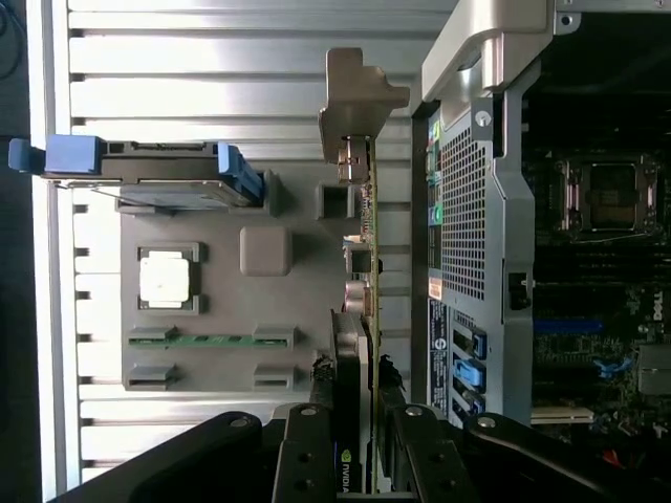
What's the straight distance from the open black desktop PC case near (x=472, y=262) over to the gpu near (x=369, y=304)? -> Roughly 13.5 centimeters in a straight line.
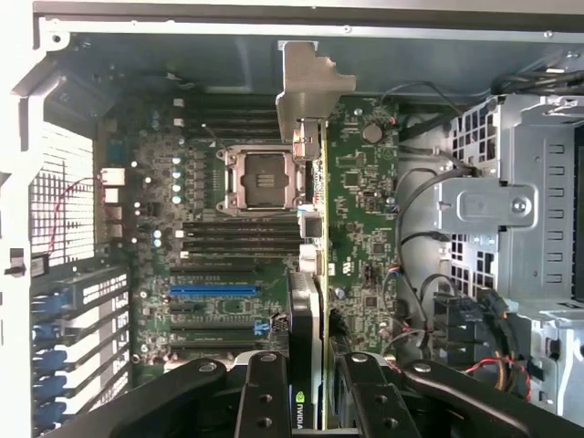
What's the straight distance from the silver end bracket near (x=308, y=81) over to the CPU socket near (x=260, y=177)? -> Roughly 25.1 centimeters in a straight line.
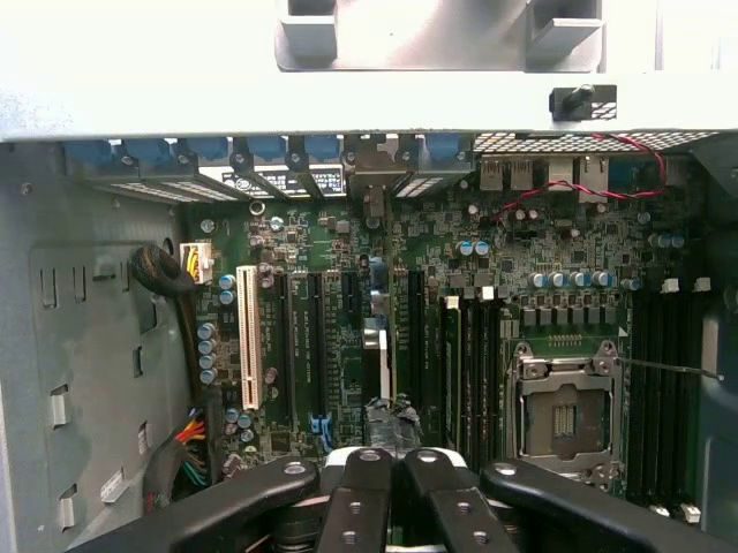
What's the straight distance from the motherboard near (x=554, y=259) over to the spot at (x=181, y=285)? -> Roughly 21.8 centimeters in a straight line.
